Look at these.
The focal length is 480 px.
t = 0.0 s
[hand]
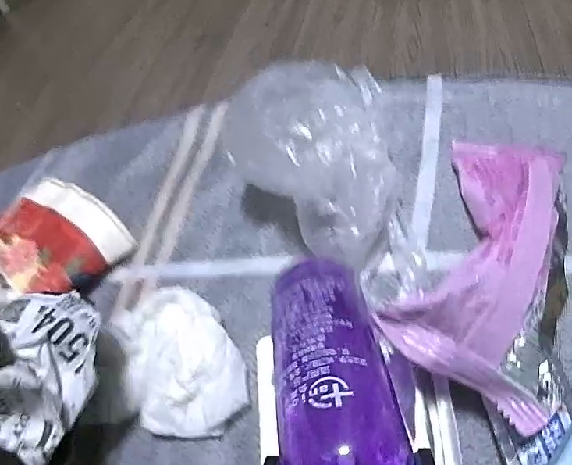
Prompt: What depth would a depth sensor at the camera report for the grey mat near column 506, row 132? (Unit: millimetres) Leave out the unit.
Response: 205

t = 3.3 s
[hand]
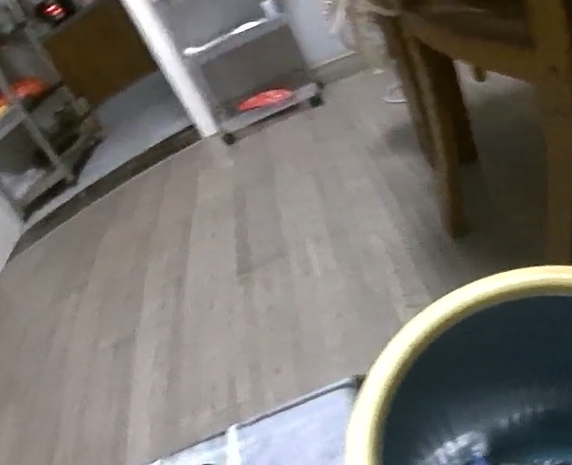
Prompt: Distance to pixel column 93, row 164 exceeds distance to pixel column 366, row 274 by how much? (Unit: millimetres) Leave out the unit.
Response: 1495

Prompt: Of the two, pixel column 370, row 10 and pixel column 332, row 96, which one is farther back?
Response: pixel column 332, row 96

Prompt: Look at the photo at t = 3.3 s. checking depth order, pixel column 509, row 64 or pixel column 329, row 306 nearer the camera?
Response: pixel column 509, row 64

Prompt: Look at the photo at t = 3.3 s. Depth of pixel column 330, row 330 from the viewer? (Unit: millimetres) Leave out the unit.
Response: 739

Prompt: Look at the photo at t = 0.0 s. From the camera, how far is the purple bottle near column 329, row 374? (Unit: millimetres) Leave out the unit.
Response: 112

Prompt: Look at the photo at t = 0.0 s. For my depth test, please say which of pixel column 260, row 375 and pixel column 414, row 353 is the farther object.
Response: pixel column 260, row 375

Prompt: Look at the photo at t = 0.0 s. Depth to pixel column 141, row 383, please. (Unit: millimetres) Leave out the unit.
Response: 180

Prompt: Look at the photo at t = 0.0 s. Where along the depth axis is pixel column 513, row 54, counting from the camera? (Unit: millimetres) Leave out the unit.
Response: 583

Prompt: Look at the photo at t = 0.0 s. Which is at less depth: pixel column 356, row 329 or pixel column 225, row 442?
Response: pixel column 356, row 329

